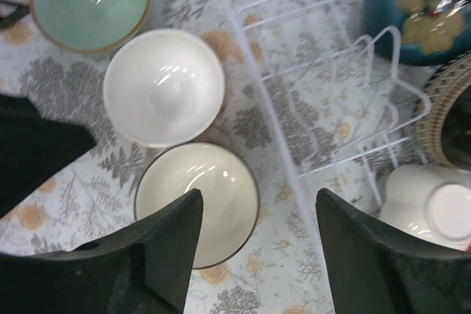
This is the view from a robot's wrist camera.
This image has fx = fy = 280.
> Which side should I shove the white bowl @ (164, 80) from, right or left, so it slides out of the frame across the closer side edge?
right
> After exchanging the two side halves of this picture, would the left half contain the part of the blue glazed bowl @ (443, 29)?
yes
